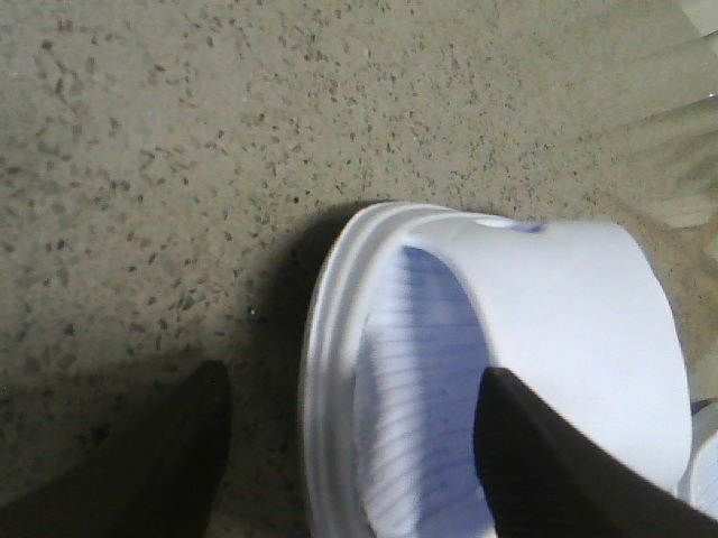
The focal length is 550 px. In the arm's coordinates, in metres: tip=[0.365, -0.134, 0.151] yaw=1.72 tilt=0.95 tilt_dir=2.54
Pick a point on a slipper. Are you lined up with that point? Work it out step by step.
Slipper: pixel (432, 296)
Going straight down, the gripper lands at: (344, 403)
Gap right in the picture ≈ 0.033 m
Gap up in the picture ≈ 0.028 m
Picture right, in the arm's axes = (cos(yaw), sin(yaw)) = (cos(1.72), sin(1.72)) = (-0.149, 0.989)
Picture up, in the arm's axes = (-sin(yaw), cos(yaw)) = (-0.989, -0.149)
Move = gap right · picture right + gap up · picture up = 0.033 · (-0.149, 0.989) + 0.028 · (-0.989, -0.149) = (-0.033, 0.028) m
Goal = tip + move = (0.365, -0.134) + (-0.033, 0.028) = (0.332, -0.106) m
Length of the move = √((-0.033)² + 0.028²) = 0.043 m
Lined up (within 0.02 m)? 0.043 ≥ 0.02, so no
